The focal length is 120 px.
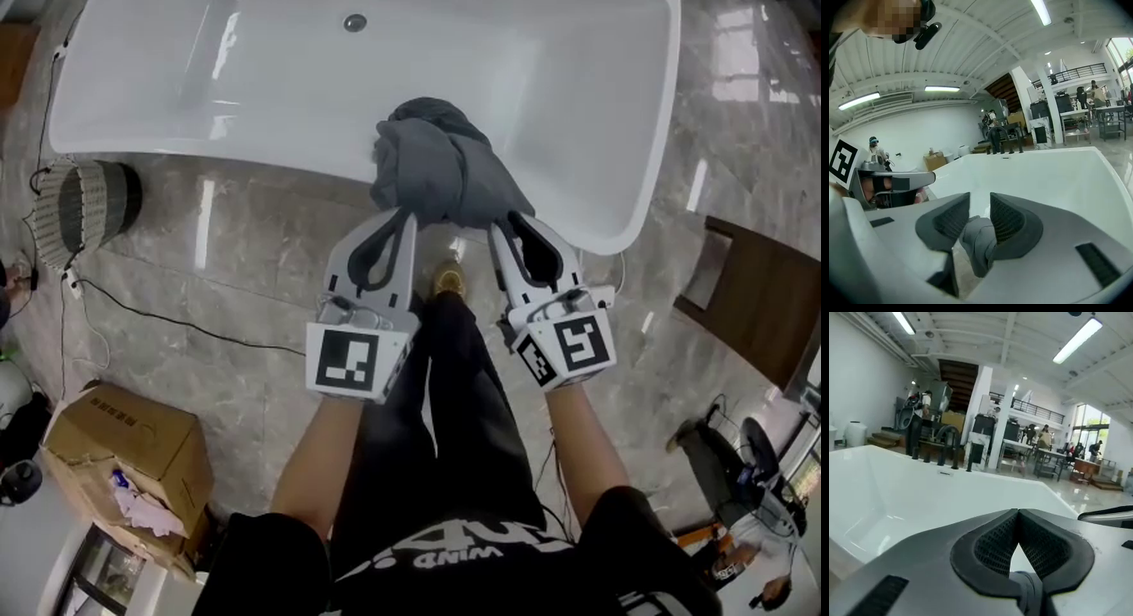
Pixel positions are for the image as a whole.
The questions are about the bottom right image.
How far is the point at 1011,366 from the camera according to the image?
7.783 ft

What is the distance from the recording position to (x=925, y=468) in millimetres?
800

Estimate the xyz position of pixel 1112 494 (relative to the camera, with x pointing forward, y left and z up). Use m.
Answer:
(2.028, -3.714, -1.060)

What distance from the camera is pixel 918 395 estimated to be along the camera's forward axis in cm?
216.8

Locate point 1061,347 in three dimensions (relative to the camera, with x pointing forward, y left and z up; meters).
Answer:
(1.241, -1.345, 2.229)

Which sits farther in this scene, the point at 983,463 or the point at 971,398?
the point at 971,398

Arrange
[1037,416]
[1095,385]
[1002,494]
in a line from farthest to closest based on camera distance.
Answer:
[1037,416] > [1095,385] > [1002,494]

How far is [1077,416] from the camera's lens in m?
3.899

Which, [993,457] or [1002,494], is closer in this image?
[1002,494]

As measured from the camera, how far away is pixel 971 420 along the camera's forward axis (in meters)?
3.371

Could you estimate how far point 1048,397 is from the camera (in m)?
4.144

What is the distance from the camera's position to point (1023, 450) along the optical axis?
9.847 feet

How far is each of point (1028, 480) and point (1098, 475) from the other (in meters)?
4.898

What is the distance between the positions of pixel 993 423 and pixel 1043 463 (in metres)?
1.781

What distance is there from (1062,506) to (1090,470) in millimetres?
3509

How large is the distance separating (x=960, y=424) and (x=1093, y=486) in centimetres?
433.1

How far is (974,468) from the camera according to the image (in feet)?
8.663
